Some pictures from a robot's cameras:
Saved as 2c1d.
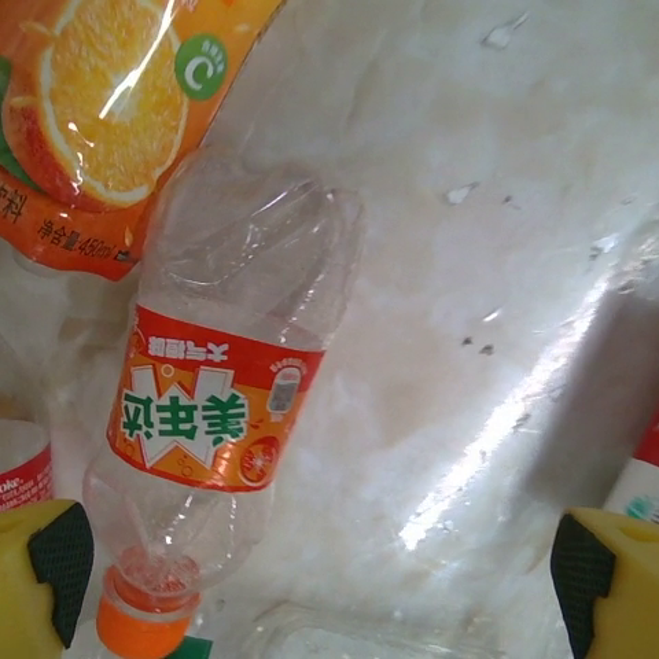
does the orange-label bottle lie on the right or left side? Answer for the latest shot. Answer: left
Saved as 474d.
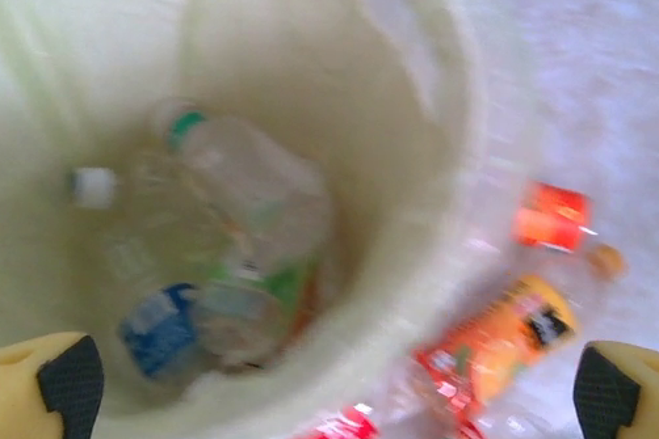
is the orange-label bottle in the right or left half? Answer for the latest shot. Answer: right
